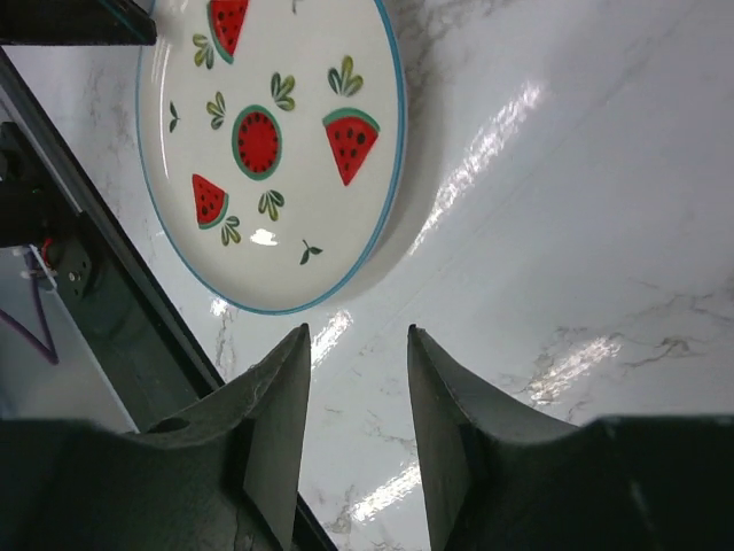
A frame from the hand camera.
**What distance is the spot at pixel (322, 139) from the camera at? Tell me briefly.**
Around 234 mm.

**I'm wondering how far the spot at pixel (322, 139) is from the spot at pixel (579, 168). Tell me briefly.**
Roughly 125 mm.

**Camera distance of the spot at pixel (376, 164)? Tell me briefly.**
Roughly 214 mm.

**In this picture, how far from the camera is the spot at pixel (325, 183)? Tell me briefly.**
238 mm or so.

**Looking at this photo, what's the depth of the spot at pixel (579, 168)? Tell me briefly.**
Estimated at 172 mm.

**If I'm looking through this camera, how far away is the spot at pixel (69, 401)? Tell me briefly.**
521 mm.

